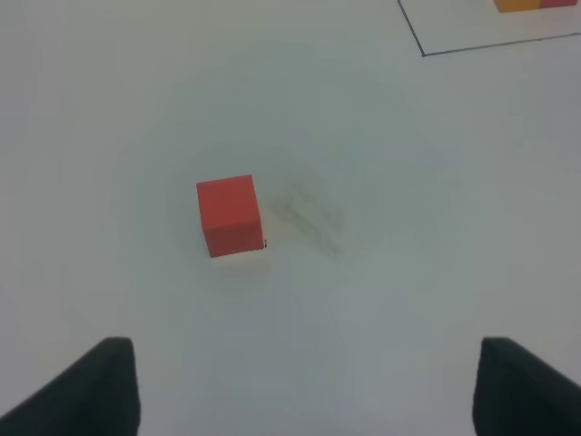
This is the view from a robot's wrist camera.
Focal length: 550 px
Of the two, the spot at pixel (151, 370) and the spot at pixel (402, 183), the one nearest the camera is the spot at pixel (151, 370).
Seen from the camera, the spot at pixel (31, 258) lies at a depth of 387 mm.
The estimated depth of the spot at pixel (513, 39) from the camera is 518 mm.
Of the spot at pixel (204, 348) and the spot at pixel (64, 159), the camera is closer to the spot at pixel (204, 348).
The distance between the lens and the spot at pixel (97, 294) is 372 mm.
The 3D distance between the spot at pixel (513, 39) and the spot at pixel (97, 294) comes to 426 mm.
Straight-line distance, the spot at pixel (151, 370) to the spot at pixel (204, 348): 35 mm.
